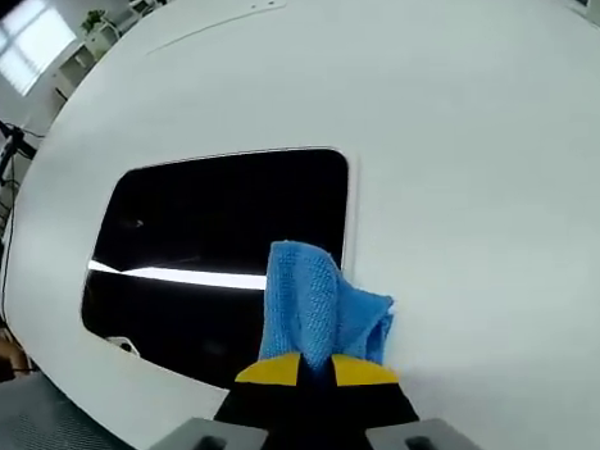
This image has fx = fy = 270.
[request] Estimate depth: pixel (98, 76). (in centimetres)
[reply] 48 centimetres
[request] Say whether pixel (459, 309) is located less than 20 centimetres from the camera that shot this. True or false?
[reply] True
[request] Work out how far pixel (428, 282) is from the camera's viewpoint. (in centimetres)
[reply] 13 centimetres
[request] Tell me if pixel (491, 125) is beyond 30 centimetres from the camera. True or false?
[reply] False
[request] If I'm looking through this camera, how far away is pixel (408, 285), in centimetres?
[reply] 13 centimetres
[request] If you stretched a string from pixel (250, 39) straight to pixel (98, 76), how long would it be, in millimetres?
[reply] 531 millimetres
